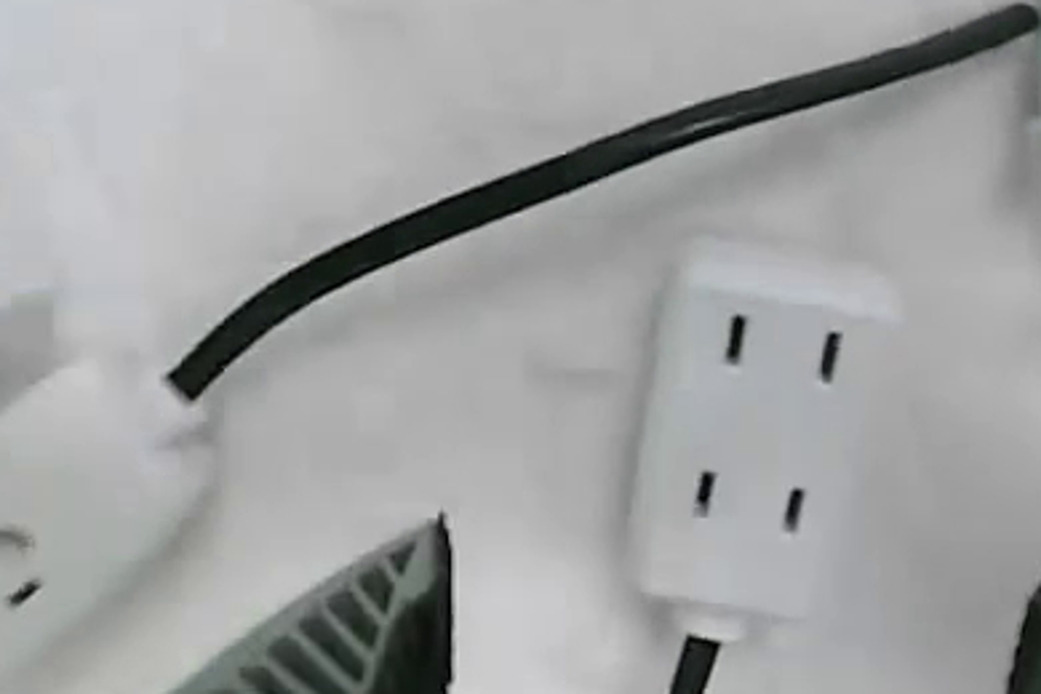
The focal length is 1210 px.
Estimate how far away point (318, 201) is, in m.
0.15
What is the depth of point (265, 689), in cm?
10.2
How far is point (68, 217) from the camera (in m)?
0.16
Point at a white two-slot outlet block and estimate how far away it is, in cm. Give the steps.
Pixel: (764, 361)
Opposite edges: (645, 424), (854, 466)
Size in the image = sqrt((854 - 645)**2 + (466 - 424)**2) = 213 px
Physical size ~ 2.9 cm
Distance = focal length * physical size / size in the image = 1210 * 2.9 / 213 = 16.5 cm
